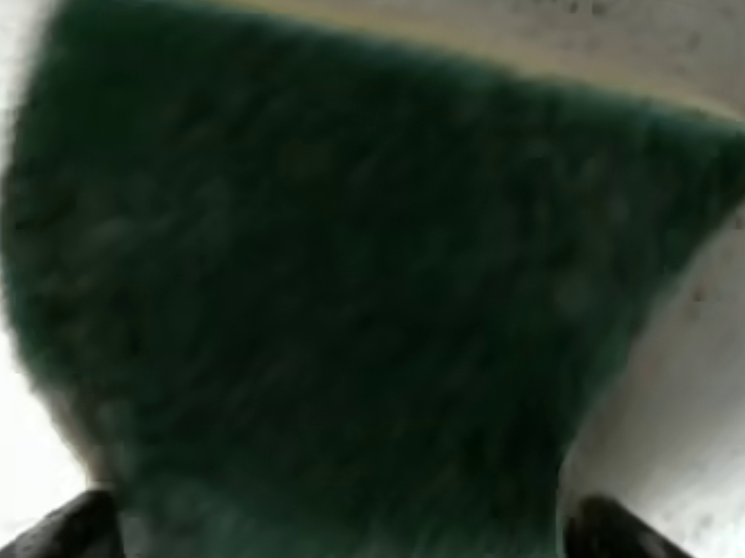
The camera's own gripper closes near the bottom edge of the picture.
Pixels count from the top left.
(1) Sideways and up-down adjustment to point the claw at the coarse green sponge at pixel (x=340, y=275)? I need it in centimetres. Count right and down as positive.
Solution: 0.0, -3.5
